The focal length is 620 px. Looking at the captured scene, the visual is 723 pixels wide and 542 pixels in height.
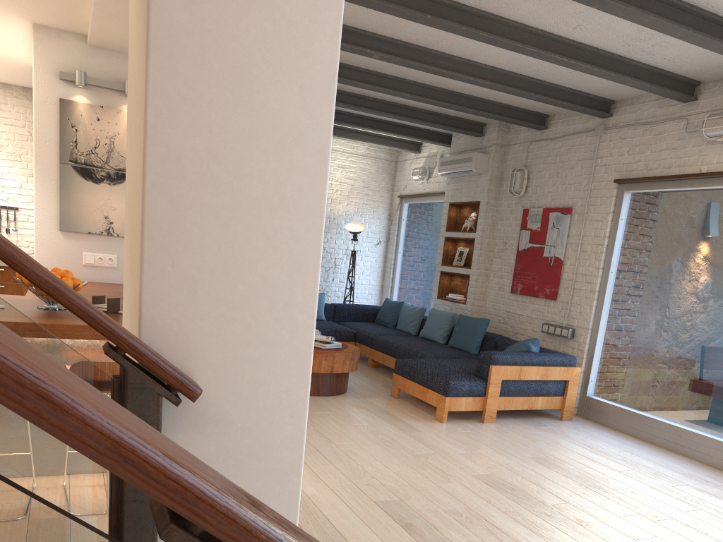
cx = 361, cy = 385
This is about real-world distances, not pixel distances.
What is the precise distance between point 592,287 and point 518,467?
2.53 meters

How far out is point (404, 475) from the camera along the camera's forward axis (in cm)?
405

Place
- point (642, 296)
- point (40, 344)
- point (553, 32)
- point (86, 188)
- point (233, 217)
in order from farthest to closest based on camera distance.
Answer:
1. point (642, 296)
2. point (86, 188)
3. point (553, 32)
4. point (233, 217)
5. point (40, 344)

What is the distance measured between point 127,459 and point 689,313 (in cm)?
562

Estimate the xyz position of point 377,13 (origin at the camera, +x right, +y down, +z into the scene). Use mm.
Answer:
(111, -2616, 4319)

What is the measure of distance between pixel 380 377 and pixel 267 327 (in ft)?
18.4

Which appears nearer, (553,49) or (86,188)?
(553,49)

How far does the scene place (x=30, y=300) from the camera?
3630 mm

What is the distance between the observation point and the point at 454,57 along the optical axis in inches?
198

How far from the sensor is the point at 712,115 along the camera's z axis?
4791 millimetres

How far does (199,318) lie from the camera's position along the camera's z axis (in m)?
1.51

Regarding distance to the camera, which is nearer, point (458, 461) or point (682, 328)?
point (458, 461)

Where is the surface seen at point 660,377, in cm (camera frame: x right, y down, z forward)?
(267, -8, 549)

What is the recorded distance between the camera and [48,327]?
289cm

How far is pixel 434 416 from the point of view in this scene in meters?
5.64

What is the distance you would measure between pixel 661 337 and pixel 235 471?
16.1 feet

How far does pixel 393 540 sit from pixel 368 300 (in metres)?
7.25

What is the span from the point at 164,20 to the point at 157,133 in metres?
0.23

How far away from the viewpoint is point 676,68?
478cm

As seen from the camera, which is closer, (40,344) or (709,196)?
(40,344)

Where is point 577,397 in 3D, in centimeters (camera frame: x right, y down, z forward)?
(219, 12, 626)

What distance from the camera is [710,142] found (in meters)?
4.97

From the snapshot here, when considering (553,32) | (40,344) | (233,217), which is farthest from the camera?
(553,32)
